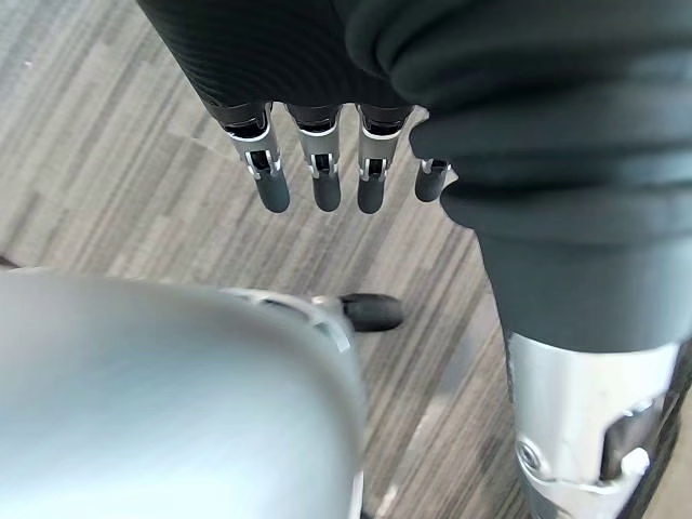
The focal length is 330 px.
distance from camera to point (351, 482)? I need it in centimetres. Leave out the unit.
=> 17.5
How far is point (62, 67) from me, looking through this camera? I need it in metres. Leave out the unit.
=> 0.632
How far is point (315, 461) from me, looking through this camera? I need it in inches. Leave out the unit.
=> 5.7
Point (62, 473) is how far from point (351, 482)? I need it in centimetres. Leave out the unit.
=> 12.9
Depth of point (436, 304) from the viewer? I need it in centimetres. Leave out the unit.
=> 55.7
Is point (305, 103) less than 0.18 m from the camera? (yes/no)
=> Yes
